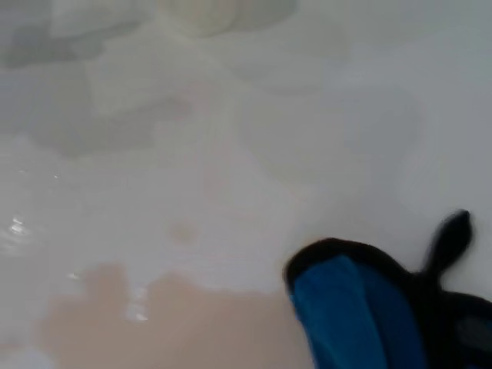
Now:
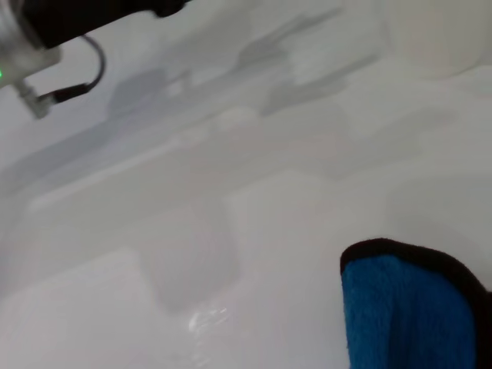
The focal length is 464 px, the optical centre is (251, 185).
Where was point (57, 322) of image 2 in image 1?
out of view
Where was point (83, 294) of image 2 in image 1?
out of view
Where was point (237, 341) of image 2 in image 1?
out of view
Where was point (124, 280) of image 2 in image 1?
out of view
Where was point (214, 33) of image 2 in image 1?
out of view
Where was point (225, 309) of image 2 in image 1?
out of view
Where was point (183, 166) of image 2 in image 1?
out of view
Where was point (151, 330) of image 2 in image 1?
out of view
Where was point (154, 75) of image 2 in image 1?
out of view
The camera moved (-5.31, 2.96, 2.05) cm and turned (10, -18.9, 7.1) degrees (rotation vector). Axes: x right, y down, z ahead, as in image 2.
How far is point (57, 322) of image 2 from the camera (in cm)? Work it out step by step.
Match in image 1: out of view, so can't triangulate
Depth by eye ≈ 30.5 cm
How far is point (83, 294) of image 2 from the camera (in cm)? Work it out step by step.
Match in image 1: out of view, so can't triangulate
Depth by eye ≈ 30.8 cm
